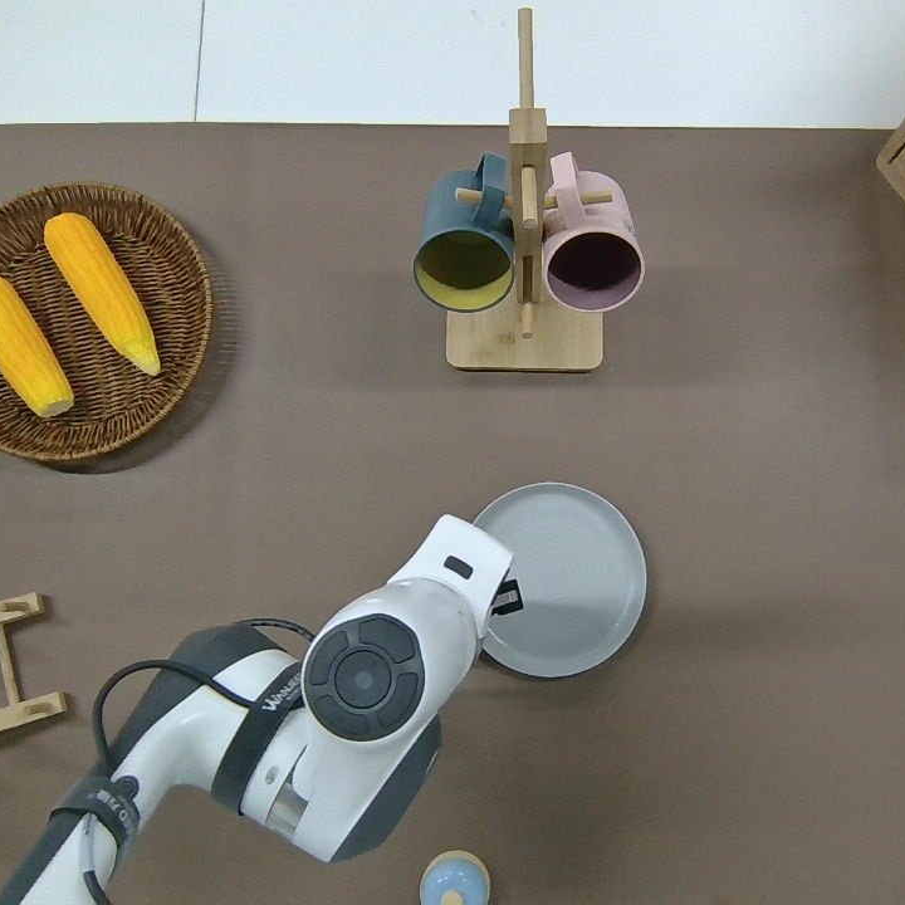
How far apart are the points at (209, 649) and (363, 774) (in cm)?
12.9
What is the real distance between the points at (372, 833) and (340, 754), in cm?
6.8
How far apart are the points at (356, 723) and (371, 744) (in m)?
0.016
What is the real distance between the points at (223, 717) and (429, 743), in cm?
12.6
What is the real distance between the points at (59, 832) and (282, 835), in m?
0.129
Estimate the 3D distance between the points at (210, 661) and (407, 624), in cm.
13.6
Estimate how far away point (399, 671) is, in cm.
49.5
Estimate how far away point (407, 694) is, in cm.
49.4
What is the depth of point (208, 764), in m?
0.531
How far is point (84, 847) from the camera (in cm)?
44.8
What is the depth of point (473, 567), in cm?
64.1
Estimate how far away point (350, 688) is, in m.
0.493
